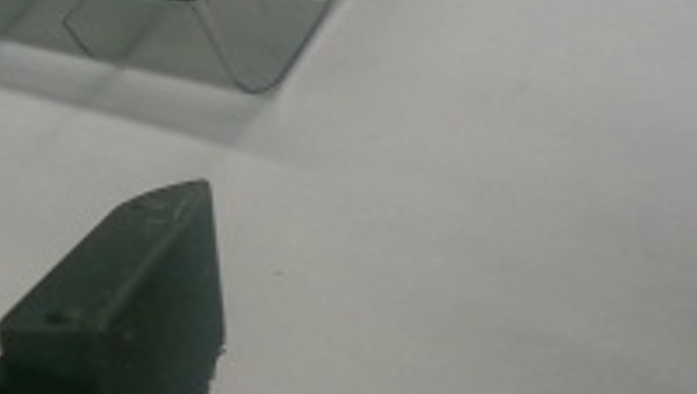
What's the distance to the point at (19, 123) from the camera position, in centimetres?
25.8 centimeters
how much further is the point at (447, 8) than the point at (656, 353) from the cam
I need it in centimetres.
8.1 centimeters
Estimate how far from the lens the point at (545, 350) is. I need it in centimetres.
16.5 centimeters
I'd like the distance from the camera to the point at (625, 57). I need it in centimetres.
20.9 centimeters
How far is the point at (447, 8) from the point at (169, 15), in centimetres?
8.6 centimeters
